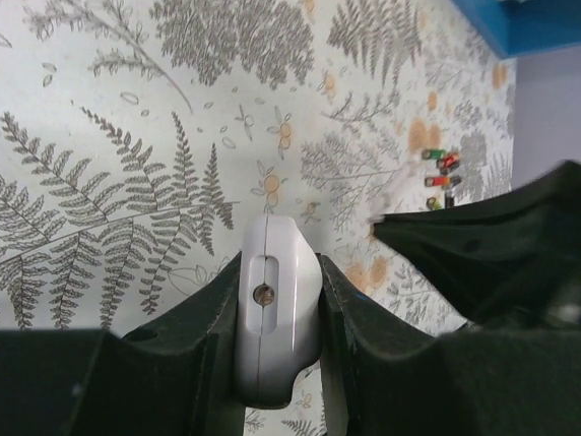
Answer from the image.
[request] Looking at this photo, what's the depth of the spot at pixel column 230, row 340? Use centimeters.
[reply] Somewhere near 8.7 cm.
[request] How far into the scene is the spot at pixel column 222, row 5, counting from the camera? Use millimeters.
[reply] About 214 mm.
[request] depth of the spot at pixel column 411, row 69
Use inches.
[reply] 15.0 in or so.
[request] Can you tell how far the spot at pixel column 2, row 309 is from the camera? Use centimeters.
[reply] It's roughly 14.9 cm from the lens.
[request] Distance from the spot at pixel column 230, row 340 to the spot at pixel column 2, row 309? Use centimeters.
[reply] Straight line: 11.5 cm.
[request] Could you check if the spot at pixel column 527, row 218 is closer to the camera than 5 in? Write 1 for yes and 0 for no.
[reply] 0
